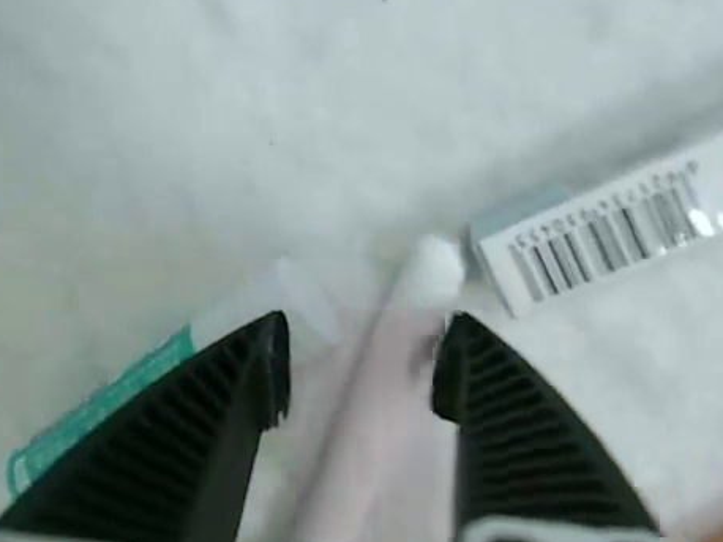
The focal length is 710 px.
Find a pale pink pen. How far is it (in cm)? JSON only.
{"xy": [354, 457], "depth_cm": 15.0}
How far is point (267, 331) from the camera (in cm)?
12.5
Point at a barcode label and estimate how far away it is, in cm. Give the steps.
Position in the image: (638, 226)
Edges: (595, 205), (621, 268)
Apparent size = √((621 − 595)² + (268 − 205)²) = 68 px
Physical size ≈ 1.3 cm
Depth = focal length × physical size ÷ apparent size = 710 × 1.3 ÷ 68 = 13.6 cm
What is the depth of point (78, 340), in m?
0.16
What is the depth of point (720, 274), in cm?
13.4
